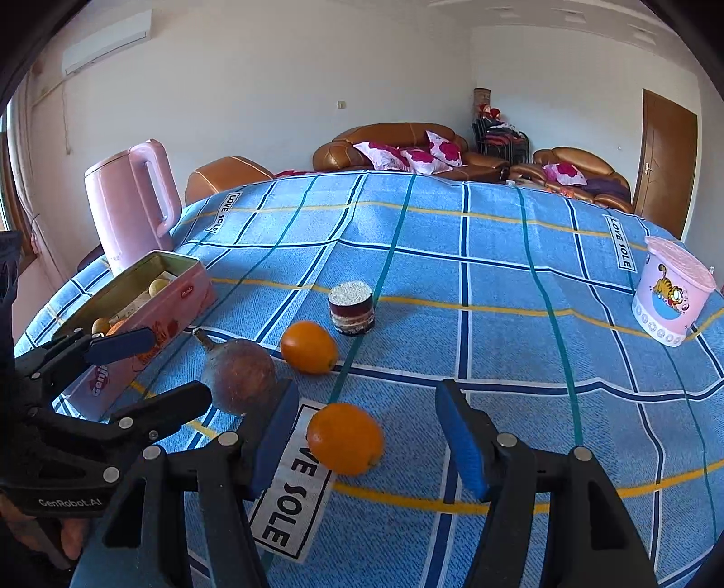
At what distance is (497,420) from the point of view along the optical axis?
14.0 cm

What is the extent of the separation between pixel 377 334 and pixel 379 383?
4.6 centimetres

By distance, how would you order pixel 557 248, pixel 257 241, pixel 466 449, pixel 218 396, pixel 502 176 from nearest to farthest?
pixel 466 449, pixel 218 396, pixel 557 248, pixel 257 241, pixel 502 176

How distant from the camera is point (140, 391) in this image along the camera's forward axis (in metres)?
0.172

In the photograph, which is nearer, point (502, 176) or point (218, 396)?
point (218, 396)

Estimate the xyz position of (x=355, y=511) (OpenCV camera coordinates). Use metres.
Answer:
(-0.005, 0.099, 0.112)

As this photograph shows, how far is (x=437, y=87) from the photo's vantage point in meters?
2.645

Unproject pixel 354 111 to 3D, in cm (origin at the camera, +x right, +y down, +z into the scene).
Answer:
(-10.4, -202.9, 229.0)

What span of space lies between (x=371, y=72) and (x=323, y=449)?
327.0cm

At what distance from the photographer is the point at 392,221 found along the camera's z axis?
0.321 m

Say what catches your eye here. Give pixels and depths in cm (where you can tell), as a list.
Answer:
- pink cartoon cup [674,289]
- open pink tin [150,316]: 19.4 cm
- stem [204,340]: 14.7 cm
- pink kettle [131,198]

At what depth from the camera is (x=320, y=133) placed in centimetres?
222.0

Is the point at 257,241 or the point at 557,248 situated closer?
the point at 557,248

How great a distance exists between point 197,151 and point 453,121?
3.201 metres

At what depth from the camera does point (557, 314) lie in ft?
0.647

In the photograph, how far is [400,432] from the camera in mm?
146

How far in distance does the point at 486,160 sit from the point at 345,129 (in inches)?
65.74

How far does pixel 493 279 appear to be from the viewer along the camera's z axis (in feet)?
0.816
